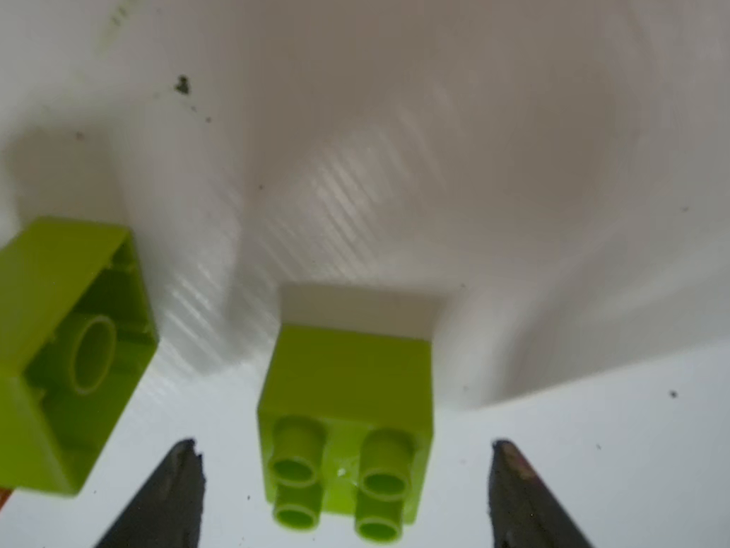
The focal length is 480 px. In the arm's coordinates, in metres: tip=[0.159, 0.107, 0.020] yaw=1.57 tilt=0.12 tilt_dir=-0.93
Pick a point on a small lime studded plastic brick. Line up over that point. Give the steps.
Small lime studded plastic brick: at (345, 419)
Spot straight below the gripper: (344, 477)
Error right in the image ≈ 0.000 m
Error up in the image ≈ 0.018 m
Image right, in the arm's axes = (cos(yaw), sin(yaw)) = (cos(1.57), sin(1.57)) = (0.001, 1.000)
Image up, in the arm's axes = (-sin(yaw), cos(yaw)) = (-1.000, 0.001)
Move = error right × image right + error up × image up = 0.000 × (0.001, 1.000) + 0.018 × (-1.000, 0.001) = (-0.018, 0.000) m
New position = tip + move = (0.159, 0.107) + (-0.018, 0.000) = (0.141, 0.107) m
Distance to move = √((-0.018)² + 0.000²) = 0.018 m
Lined up before the move (within 0.02 m)? 0.018 < 0.02, so yes
